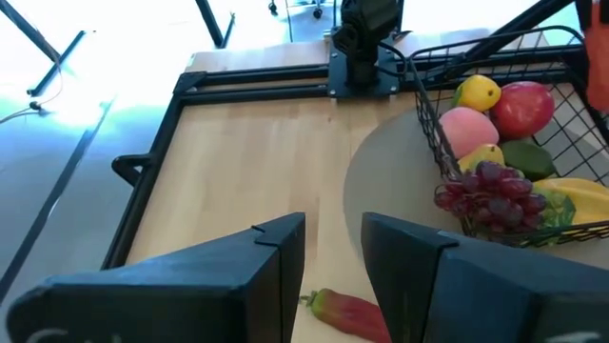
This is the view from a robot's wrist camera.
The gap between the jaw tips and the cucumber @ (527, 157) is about 16 in.
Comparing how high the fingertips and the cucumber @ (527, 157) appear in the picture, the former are lower.
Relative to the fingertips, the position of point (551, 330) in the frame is lower.
